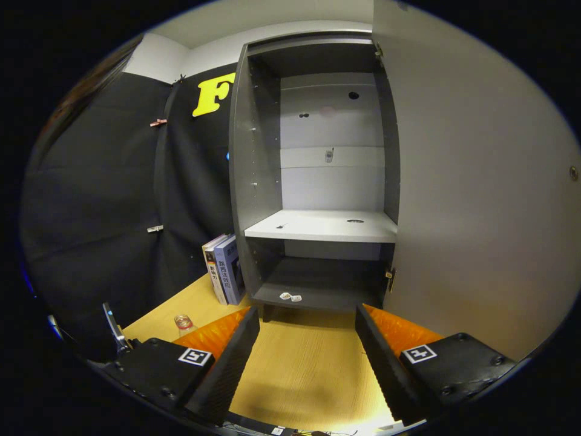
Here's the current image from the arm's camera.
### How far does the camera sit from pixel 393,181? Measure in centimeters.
~40.6 centimeters

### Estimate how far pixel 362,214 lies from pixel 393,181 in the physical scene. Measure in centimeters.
~13.5 centimeters

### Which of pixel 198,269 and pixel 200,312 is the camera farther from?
pixel 198,269

